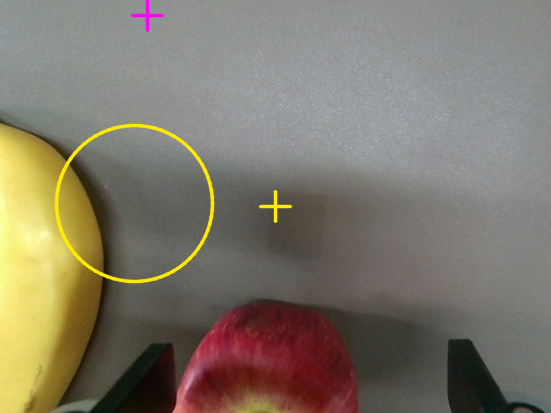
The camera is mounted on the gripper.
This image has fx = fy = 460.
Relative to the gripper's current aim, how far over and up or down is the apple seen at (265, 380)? 1.7cm left; 0.8cm down.
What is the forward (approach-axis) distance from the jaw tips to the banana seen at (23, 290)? 1.0cm.
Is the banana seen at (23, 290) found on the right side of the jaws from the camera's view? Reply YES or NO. NO.
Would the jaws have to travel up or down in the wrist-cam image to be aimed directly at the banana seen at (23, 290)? Up.
